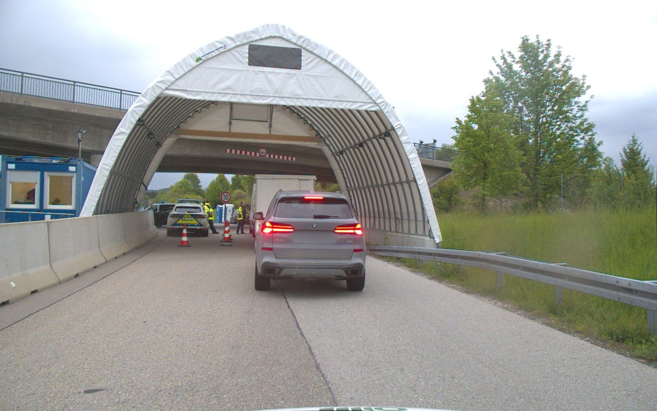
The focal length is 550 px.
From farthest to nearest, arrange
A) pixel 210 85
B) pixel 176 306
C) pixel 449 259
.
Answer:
pixel 210 85
pixel 449 259
pixel 176 306

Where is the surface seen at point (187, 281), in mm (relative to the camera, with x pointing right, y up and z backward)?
(-2864, -1486, -10832)

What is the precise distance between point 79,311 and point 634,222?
1052 centimetres

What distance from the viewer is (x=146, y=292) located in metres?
9.51

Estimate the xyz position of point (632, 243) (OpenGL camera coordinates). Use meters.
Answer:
(5.47, -0.73, -10.11)

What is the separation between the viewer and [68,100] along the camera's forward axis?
2993 centimetres

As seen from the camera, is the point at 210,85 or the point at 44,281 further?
the point at 210,85

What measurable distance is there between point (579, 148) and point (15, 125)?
3180cm

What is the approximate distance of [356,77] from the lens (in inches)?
677

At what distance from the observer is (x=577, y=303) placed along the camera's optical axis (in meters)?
8.68

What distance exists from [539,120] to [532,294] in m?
26.0

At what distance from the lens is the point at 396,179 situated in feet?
67.1

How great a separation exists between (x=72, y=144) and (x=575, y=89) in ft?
96.8

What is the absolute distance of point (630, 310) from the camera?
8.02 m

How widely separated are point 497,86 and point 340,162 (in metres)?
11.8

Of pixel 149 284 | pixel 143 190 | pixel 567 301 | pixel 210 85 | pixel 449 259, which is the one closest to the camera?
pixel 567 301

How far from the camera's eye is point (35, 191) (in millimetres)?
21411

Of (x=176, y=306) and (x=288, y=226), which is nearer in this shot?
(x=176, y=306)

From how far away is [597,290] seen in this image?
731 centimetres

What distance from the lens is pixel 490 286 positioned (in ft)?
34.6

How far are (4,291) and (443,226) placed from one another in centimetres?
1460

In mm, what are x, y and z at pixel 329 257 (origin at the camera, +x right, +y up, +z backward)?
(-74, -867, -9170)

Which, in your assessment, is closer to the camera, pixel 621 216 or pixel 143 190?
pixel 621 216
